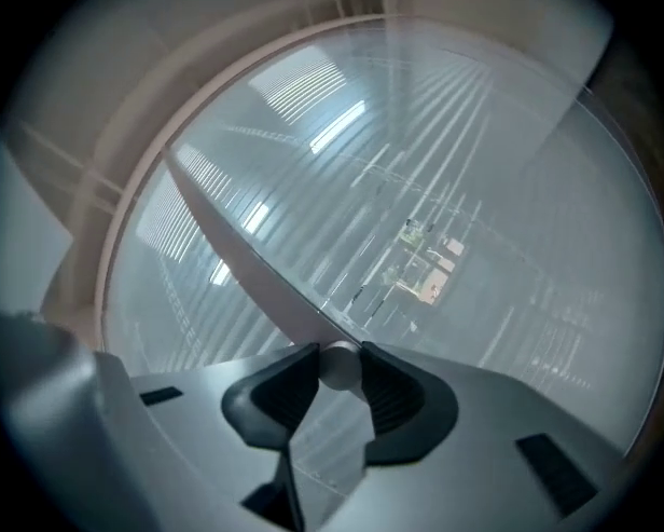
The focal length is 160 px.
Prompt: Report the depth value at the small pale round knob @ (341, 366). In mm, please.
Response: 101 millimetres

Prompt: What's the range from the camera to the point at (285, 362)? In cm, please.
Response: 7.3 centimetres

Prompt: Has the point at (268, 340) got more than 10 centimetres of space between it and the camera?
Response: Yes

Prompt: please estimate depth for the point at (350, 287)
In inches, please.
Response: 5.6 inches

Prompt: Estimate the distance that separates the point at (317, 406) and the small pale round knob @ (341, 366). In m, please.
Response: 0.083 metres

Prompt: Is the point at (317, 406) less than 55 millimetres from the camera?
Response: No

